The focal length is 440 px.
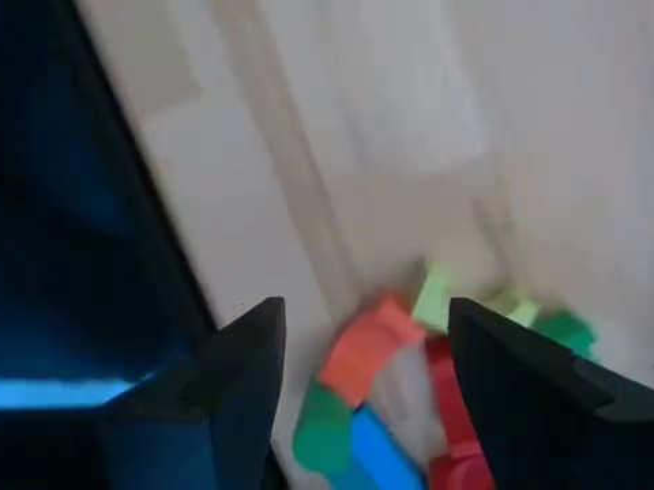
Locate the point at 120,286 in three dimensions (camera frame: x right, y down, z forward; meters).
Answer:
(-0.130, 0.026, 0.279)

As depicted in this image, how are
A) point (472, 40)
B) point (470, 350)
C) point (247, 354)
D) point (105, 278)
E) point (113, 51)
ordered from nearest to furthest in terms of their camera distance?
point (247, 354) < point (470, 350) < point (472, 40) < point (113, 51) < point (105, 278)

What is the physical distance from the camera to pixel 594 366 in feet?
0.226

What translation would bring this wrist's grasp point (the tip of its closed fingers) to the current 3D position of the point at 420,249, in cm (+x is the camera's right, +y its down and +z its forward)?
(4.2, -1.6, 14.6)

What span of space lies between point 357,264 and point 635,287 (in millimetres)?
158

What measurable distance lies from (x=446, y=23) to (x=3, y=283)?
0.314 m

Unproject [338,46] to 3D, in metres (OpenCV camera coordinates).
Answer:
(0.006, -0.106, 0.236)

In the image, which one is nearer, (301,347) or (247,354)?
(247,354)

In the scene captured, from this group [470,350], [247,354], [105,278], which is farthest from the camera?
[105,278]

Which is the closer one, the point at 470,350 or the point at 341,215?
the point at 470,350

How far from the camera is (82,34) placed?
249 mm

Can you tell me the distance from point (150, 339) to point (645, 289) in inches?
11.72

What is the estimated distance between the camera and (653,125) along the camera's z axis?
8.96 inches

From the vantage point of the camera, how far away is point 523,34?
0.738 ft

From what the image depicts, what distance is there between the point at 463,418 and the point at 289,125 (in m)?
0.194

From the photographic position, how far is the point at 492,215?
0.808 ft

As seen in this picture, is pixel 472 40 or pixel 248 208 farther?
pixel 248 208

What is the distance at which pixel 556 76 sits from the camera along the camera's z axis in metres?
0.227

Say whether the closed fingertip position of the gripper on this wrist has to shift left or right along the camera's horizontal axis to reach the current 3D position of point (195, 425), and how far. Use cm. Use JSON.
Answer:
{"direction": "left", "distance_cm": 2.7}

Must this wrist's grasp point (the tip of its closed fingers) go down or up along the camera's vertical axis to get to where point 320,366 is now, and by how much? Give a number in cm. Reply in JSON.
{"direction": "down", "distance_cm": 5.8}

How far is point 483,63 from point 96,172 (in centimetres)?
22.9

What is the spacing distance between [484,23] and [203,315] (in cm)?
23.0

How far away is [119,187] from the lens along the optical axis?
26.4 centimetres

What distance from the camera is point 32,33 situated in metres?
0.251

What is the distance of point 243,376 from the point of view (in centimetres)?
6.9

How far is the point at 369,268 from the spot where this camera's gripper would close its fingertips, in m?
0.152

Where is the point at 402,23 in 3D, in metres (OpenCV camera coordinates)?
(0.040, -0.116, 0.230)
